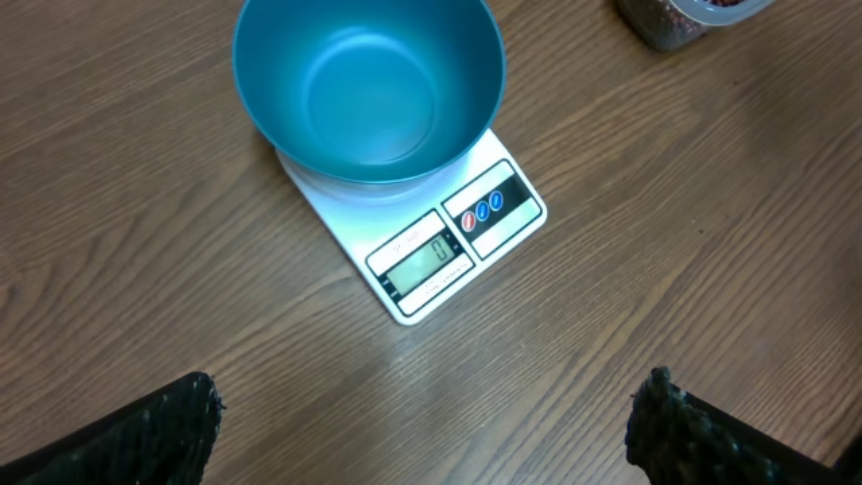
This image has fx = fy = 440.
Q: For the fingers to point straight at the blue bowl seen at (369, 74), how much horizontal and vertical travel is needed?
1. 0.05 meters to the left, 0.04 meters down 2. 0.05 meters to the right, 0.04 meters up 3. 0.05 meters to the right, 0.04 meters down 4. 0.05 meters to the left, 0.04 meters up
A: 4
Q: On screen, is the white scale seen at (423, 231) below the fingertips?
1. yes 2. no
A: 2
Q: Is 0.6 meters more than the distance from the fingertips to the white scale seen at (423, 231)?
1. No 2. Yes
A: 2
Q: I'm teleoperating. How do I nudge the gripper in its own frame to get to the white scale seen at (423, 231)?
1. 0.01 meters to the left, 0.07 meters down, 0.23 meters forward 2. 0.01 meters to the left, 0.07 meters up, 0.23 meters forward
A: 1
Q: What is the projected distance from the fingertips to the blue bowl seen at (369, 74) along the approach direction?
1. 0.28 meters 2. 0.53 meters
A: 1
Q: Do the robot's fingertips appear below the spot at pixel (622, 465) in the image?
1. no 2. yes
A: 1
